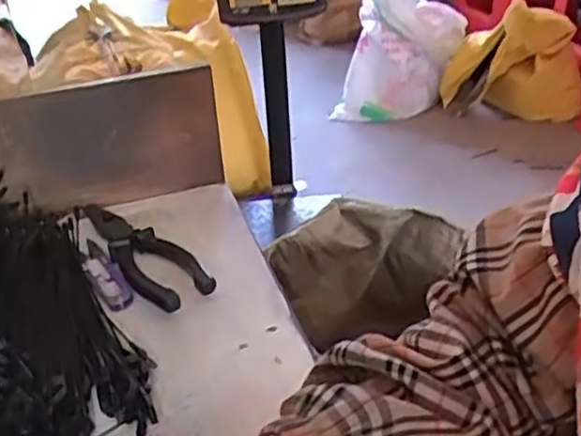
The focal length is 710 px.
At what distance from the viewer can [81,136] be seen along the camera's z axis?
0.59 metres

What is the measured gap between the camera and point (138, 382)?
0.42 m

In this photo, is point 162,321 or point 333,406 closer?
point 333,406

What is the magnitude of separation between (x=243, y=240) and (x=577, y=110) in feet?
7.58

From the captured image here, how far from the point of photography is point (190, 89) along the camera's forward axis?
0.62 m

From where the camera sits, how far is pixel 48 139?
590mm

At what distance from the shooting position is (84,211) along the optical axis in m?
0.62

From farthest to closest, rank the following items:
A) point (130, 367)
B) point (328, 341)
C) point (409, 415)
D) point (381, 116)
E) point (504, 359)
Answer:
point (381, 116) > point (328, 341) > point (130, 367) > point (504, 359) > point (409, 415)

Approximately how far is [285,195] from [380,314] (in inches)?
41.34

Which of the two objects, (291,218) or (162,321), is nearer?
(162,321)

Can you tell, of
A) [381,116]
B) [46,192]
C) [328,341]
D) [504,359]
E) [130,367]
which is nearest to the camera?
[504,359]

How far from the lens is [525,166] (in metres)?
2.40

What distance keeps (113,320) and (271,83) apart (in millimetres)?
1484

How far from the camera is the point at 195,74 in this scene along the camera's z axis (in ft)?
2.02

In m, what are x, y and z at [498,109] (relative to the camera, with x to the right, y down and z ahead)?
(0.750, -0.390, 2.555)

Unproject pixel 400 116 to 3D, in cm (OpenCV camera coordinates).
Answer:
(39.7, -36.5, 256.2)

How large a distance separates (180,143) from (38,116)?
12.4 centimetres

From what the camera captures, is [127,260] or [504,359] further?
[127,260]

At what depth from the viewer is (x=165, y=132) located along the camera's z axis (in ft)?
2.05

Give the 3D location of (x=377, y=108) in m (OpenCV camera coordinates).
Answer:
(0.320, -0.401, 2.599)

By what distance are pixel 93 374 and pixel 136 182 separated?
0.767 feet

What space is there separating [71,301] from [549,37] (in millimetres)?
2320

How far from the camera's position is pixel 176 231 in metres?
0.60
